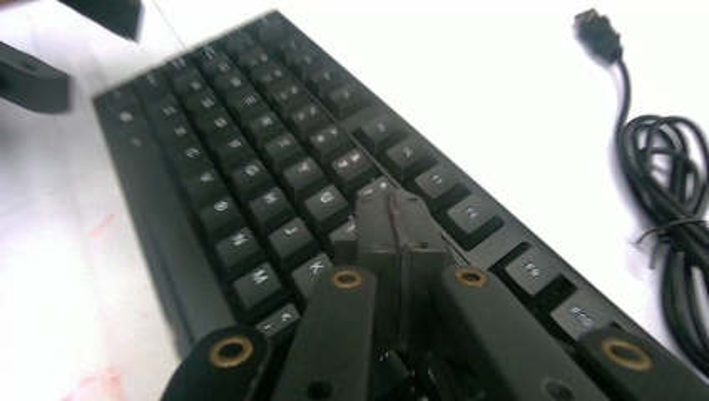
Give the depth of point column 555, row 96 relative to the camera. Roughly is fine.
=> 20 cm
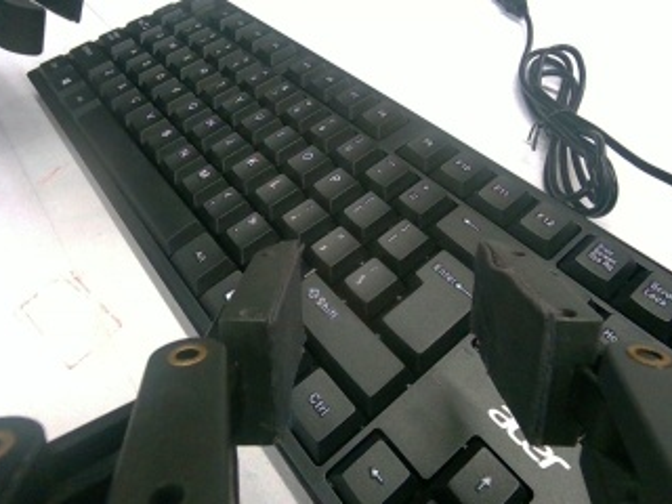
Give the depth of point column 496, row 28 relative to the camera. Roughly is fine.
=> 28 cm
